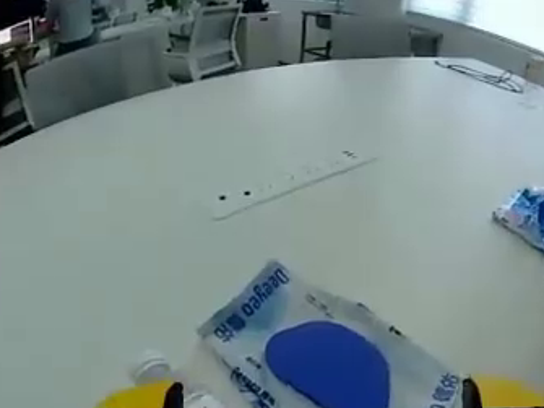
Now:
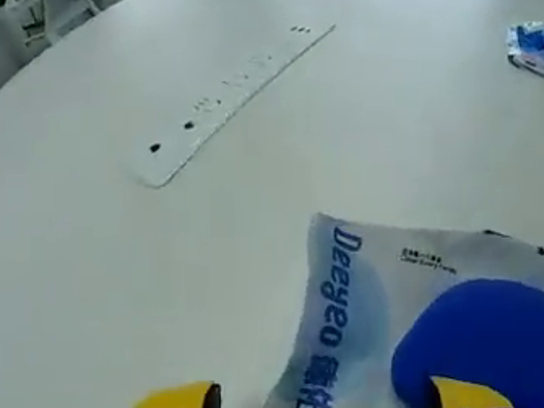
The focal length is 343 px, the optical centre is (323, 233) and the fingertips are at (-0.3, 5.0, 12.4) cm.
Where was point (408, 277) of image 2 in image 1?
[303, 308]
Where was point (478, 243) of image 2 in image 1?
[352, 308]
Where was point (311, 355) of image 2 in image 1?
[232, 312]
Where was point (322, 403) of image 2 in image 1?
[227, 336]
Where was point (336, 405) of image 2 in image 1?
[234, 340]
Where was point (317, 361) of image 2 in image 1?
[234, 317]
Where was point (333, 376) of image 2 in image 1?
[240, 328]
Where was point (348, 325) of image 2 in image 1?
[258, 310]
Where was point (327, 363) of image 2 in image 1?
[239, 320]
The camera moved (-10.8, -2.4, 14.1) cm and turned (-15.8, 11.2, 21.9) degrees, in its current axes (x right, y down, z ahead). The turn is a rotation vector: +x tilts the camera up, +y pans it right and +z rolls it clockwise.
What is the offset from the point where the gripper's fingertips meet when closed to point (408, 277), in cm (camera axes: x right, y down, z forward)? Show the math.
In image 1: (303, 308)
Lens distortion: small
Without the rotation = (303, 308) rotated by (15.8, -11.2, -21.9) degrees = (249, 230)
Shift in x = 249 − 408 = -159 px
Pixels from centre = 249 − 323 = -74 px
Depth = (focal length × move right − pixels from centre × move ahead) / shift = (343 × (-10.8) − (-74) × 14.1) / (-159) = (-3704.4 − (-1043.4)) / (-159) = -2661 / (-159) = 16.7 cm
Right of the camera = (x − centre x) × depth / focal length = (408 − 323) × 16.7 / 343 = 4.1 cm
Down from the camera = (y − centre y) × depth / focal length = (277 − 233) × 16.7 / 343 = 2.1 cm
Offset = (right, down, depth) − fingertips = (4.1, 2.1, 16.7) − (-0.3, 5.0, 12.4) = (4.4, -2.9, 4.3) cm
Between the fingers? no
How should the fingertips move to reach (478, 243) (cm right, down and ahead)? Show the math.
In image 1: (352, 308)
Lens distortion: large, but it has little effect on this depth
Without the rotation = (352, 308) rotated by (15.8, -11.2, -21.9) degrees = (294, 211)
Shift in x = 294 − 478 = -184 px
Pixels from centre = 294 − 323 = -29 px
Depth = (focal length × move right − pixels from centre × move ahead) / shift = (343 × (-10.8) − (-29) × 14.1) / (-184) = (-3704.4 − (-408.9)) / (-184) = -3295.5 / (-184) = 17.9 cm
Right of the camera ≈ 8.7 cm
Down from the camera ≈ 0.6 cm
Offset = (right, down, depth) − fingertips = (8.7, 0.6, 17.9) − (-0.3, 5.0, 12.4) = (9.0, -4.4, 5.5) cm
Between the fingers? no
